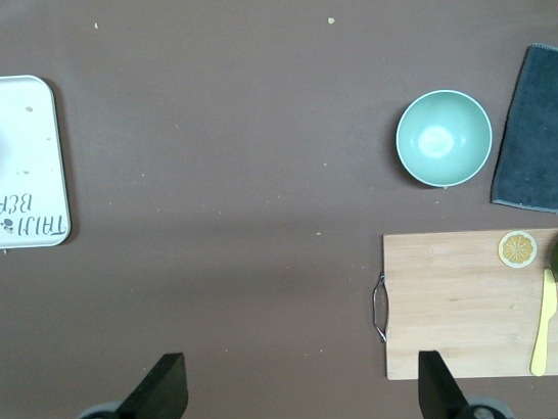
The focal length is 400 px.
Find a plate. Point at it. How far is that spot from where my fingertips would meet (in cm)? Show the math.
Where the fingertips would meet: pixel (303, 358), depth ≈ 16.4 cm
Plate: pixel (35, 218), depth ≈ 62.6 cm
Forward = object depth - fingertip depth = 62.6 - 16.4 = 46.2 cm
Right of the fingertips ≈ -46.0 cm
Down from the fingertips ≈ -5.3 cm
Distance = √(forward² + right² + down²) = √(46.2² + (-46.0)² + (-5.3)²) = 65.4 cm
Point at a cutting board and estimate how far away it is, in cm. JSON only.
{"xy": [466, 307], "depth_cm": 61.4}
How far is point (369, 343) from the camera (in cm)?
63.7
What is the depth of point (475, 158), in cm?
56.3
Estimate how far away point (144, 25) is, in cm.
59.2
